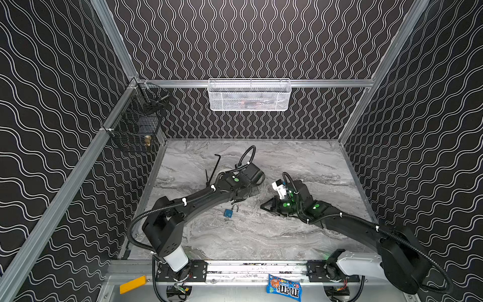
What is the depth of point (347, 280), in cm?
73.3
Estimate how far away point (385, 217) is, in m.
0.880
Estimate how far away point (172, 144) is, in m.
1.201
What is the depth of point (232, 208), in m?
0.926
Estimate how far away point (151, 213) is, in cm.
42.7
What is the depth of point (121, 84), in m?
0.855
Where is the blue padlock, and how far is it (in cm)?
(228, 213), 91.2 cm
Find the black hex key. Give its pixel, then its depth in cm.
(216, 164), 109.5 cm
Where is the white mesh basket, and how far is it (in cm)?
(226, 97), 104.6 cm
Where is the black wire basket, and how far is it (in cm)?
(138, 123), 92.4 cm
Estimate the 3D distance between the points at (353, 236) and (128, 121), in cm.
102.0
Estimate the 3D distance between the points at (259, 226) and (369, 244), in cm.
47.5
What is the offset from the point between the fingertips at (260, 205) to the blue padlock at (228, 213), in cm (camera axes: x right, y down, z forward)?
-14.8, 6.0, 10.1
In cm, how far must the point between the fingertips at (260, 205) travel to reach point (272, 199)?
7.2
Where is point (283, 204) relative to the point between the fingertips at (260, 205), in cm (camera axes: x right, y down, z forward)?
8.0, -2.7, -8.7
